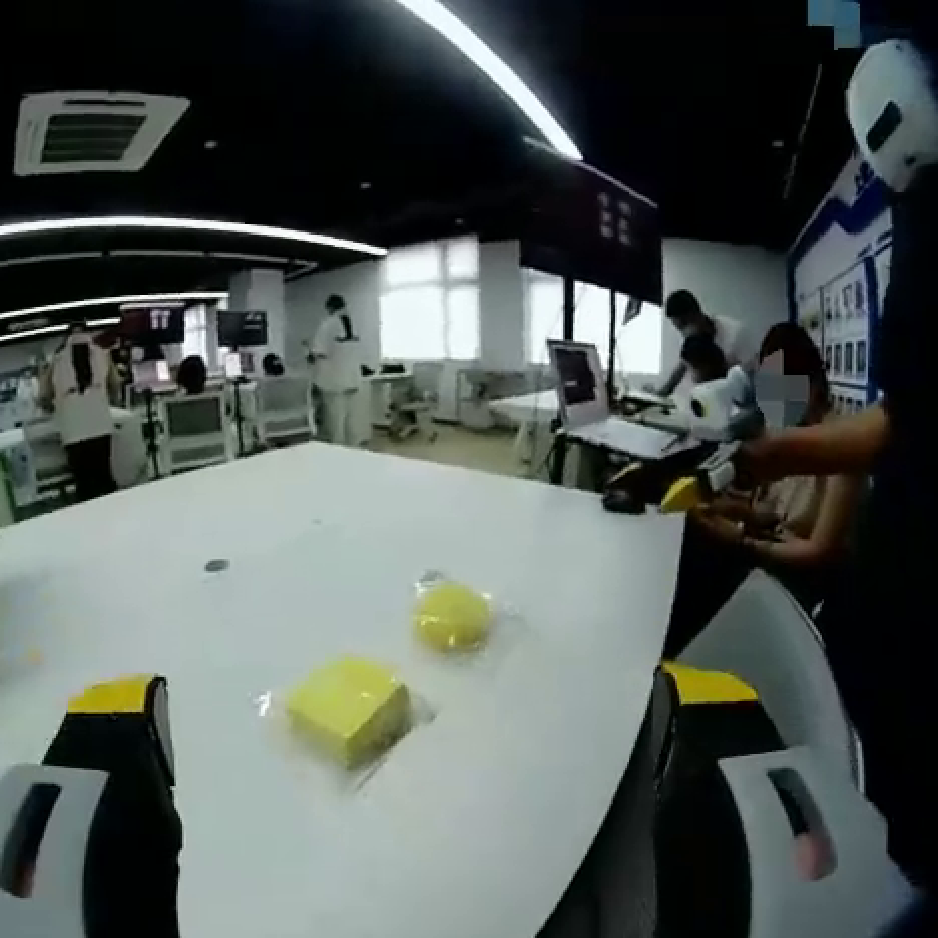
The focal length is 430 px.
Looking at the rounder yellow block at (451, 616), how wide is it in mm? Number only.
88

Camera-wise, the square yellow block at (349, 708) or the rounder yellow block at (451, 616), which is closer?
square yellow block

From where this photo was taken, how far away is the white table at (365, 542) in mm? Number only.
693

